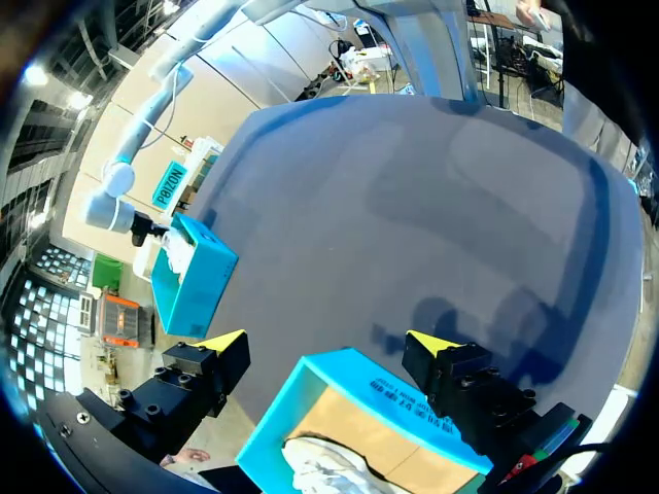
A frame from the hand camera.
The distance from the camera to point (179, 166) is 1404 millimetres.
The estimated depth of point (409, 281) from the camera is 347 millimetres.
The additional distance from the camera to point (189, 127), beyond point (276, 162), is 949 millimetres.
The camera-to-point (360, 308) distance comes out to 375 millimetres.
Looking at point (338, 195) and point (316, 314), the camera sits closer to point (316, 314).
